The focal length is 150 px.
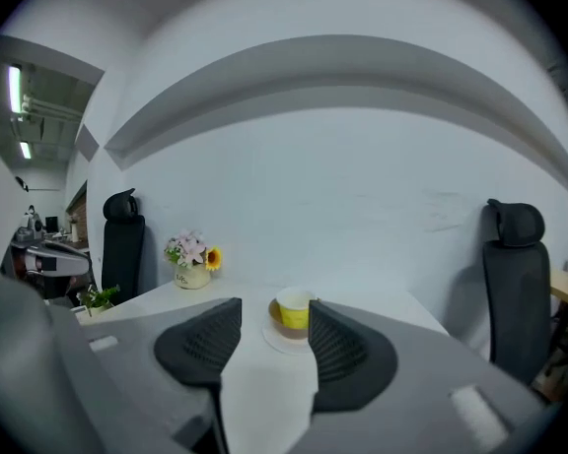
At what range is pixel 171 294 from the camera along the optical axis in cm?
36.6

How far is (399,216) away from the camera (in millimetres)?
365

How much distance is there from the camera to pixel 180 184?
526mm

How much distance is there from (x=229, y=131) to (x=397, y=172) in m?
0.56

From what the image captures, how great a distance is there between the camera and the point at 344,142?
380 mm

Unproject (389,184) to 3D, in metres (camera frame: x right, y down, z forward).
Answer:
(0.296, -0.118, 0.365)

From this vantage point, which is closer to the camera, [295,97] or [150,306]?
[150,306]

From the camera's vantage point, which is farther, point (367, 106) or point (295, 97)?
point (295, 97)

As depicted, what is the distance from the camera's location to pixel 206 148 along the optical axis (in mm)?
481

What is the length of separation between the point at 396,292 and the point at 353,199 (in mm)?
311

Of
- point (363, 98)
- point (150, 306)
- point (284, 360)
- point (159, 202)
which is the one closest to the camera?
point (284, 360)

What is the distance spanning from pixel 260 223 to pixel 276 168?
6.83 inches

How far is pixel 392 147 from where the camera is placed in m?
0.35

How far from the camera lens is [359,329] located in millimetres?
61

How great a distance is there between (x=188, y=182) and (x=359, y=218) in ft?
2.04

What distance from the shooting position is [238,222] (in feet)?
1.56

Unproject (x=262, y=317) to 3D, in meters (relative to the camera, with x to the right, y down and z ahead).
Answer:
(-0.048, 0.213, 0.315)

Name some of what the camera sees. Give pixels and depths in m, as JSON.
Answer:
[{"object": "cup", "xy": [294, 309], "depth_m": 0.239}]
